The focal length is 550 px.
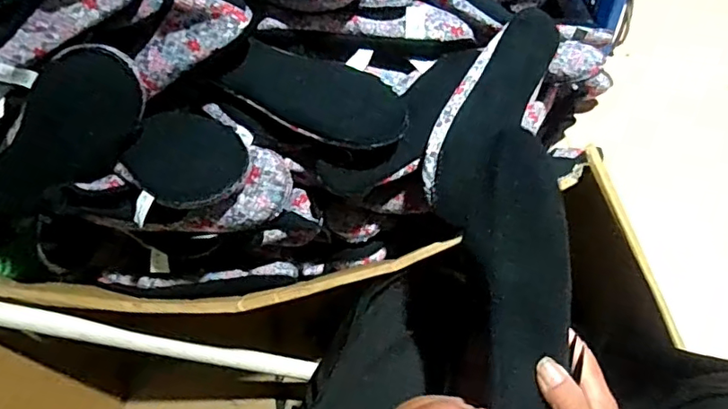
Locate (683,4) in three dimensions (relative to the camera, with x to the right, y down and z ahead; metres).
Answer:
(0.797, -0.500, 1.256)

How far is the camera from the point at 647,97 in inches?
47.49

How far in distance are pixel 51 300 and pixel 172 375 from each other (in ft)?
0.83

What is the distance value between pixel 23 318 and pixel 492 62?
1.938 feet

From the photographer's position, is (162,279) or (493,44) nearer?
(493,44)

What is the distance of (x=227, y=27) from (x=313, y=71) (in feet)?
0.33

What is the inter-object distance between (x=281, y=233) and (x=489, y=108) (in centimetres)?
26.1

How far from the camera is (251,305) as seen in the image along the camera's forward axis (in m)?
0.64

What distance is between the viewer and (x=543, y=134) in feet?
2.83

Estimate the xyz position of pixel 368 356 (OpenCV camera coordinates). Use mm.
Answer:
(7, 133, 494)

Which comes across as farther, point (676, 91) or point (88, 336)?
point (676, 91)

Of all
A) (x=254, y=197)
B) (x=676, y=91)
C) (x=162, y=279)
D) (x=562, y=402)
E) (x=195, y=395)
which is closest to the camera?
(x=562, y=402)

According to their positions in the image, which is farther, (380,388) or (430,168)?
(430,168)

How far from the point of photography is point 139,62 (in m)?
0.58

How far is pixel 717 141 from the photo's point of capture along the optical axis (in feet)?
3.76

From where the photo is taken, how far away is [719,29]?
47.07 inches

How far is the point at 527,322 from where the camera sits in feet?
1.17

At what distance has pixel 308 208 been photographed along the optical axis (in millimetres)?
614

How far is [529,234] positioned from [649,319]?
28.8 cm

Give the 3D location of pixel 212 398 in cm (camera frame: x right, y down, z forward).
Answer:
(-21.5, 28.4, 86.3)

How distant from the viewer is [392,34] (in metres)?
0.62

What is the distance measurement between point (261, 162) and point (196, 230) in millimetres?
92

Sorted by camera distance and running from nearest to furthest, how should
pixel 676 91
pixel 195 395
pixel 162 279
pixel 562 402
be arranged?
pixel 562 402 → pixel 162 279 → pixel 195 395 → pixel 676 91
